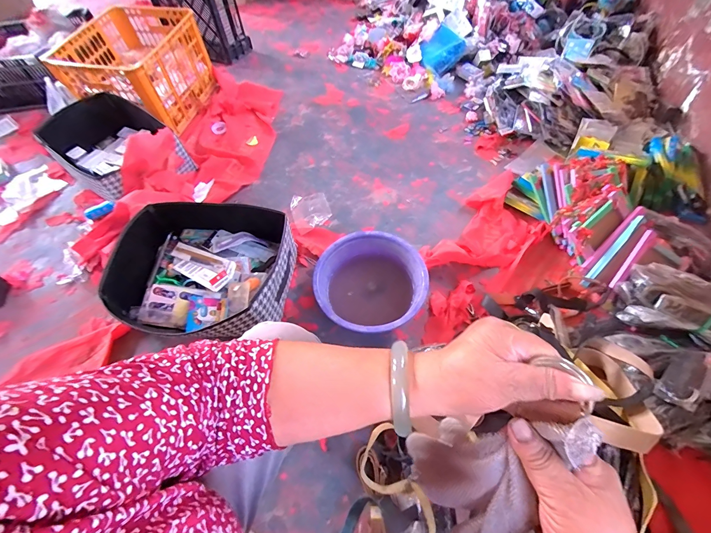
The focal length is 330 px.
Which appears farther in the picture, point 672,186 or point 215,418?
point 672,186

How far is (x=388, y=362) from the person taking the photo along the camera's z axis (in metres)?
0.268

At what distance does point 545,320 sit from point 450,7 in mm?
1537

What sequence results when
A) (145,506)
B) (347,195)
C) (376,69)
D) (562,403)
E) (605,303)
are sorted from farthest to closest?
1. (376,69)
2. (347,195)
3. (605,303)
4. (562,403)
5. (145,506)

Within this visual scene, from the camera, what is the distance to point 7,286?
108.4 centimetres

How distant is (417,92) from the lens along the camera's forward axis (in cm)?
144.0

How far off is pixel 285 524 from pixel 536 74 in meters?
1.573

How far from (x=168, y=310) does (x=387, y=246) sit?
0.614m

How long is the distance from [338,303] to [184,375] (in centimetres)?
65.0

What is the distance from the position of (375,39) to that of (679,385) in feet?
5.752

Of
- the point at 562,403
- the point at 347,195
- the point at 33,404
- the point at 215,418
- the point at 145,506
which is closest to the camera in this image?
the point at 33,404

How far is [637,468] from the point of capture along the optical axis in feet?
1.991

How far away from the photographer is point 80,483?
16.8cm

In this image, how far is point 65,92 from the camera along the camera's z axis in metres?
1.269

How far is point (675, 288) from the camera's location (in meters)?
0.728

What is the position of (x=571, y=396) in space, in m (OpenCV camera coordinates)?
(0.146, 0.088, 0.220)

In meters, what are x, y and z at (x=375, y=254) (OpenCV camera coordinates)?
(0.058, -0.034, 0.920)

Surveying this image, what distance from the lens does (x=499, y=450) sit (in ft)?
0.792

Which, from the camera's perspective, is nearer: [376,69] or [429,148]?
[429,148]

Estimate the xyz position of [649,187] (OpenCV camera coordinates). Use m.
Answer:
(0.946, -0.256, 1.050)

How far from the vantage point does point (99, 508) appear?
0.178 m

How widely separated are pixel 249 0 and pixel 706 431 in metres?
2.735

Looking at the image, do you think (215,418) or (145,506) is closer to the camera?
(145,506)
